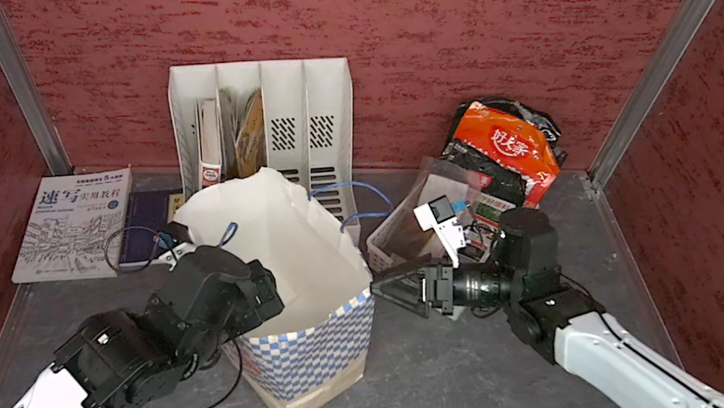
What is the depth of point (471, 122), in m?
1.028
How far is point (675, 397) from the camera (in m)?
0.488
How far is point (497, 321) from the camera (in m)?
1.003
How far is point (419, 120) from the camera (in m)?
1.171
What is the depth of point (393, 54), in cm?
104.6
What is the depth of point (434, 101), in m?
1.131
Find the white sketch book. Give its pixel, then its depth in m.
(76, 224), 1.117 m
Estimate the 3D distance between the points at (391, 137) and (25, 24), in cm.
73.0
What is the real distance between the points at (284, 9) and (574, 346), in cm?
70.7
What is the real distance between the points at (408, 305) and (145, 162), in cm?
78.6
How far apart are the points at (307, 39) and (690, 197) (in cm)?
73.6
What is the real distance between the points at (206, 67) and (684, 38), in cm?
85.6
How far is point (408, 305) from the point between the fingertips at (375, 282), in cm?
7.8
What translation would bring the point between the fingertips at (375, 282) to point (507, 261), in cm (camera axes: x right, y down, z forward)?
14.8, -3.3, -8.0
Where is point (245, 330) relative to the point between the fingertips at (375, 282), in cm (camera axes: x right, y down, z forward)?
-16.0, 4.0, -13.0
